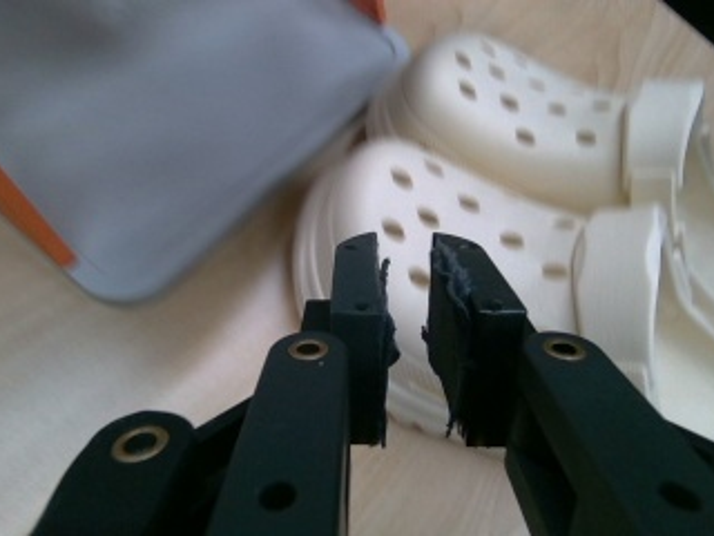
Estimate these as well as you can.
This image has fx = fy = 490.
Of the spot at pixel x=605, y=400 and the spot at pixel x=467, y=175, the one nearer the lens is the spot at pixel x=605, y=400.
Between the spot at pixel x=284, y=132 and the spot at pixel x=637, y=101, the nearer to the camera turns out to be the spot at pixel x=637, y=101.
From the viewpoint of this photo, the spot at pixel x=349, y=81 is 29.5 cm away.
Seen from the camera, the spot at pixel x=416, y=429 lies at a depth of 22.8 cm.
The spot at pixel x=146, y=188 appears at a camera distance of 23.1 cm.
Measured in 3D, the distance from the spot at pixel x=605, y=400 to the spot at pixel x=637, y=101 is 20.3 cm.
